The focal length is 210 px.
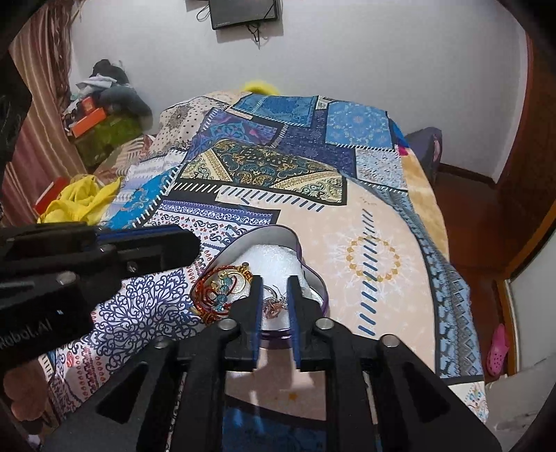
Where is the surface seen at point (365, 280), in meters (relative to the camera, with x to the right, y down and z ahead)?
(0.082, 0.043, 0.167)

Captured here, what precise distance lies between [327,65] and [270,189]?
3.951 ft

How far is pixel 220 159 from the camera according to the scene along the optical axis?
0.995 ft

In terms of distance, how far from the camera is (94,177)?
0.59 meters

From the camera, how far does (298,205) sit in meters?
0.25

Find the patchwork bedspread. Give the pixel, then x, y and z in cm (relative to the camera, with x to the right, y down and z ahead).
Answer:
(278, 167), at (1.2, -8.7, 29.3)

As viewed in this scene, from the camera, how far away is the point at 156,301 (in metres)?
0.18

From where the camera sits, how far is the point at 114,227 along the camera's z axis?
0.789ft

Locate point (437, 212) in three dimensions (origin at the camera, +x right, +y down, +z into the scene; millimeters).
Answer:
(361, -38, 359)

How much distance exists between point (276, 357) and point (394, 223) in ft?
0.64

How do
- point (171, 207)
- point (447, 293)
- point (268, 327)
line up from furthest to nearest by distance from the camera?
point (171, 207) > point (447, 293) > point (268, 327)

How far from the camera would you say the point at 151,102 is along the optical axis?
50.58 inches

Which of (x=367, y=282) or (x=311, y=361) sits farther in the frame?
(x=367, y=282)

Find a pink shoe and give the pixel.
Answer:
(497,348)

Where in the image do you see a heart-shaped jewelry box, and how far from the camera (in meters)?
[313,278], 0.150 meters

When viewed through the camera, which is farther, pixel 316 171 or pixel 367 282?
pixel 316 171

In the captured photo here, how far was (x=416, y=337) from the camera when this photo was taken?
121 mm

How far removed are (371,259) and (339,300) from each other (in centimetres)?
5.2

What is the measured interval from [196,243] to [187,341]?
0.05m

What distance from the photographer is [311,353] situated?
66 mm
